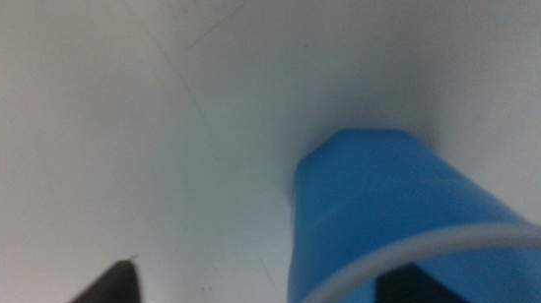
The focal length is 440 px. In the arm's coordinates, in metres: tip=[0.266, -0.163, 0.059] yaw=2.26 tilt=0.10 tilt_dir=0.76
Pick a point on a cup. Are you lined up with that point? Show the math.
Cup: at (391, 206)
Spot straight below the gripper: (256, 215)
Gap right in the image: about 0.037 m
Gap up in the image: about 0.015 m
Image right, in the arm's axes = (cos(yaw), sin(yaw)) = (cos(2.26), sin(2.26)) = (-0.636, 0.772)
Image up, in the arm's axes = (-sin(yaw), cos(yaw)) = (-0.772, -0.636)
Move = gap right * image right + gap up * image up = 0.037 * (-0.636, 0.772) + 0.015 * (-0.772, -0.636) = (-0.035, 0.019) m
New position = tip + move = (0.266, -0.163) + (-0.035, 0.019) = (0.231, -0.144) m
Distance to move = sqrt((-0.035)^2 + 0.019^2) = 0.040 m
Lined up (within 0.02 m)? 0.040 >= 0.02, so no
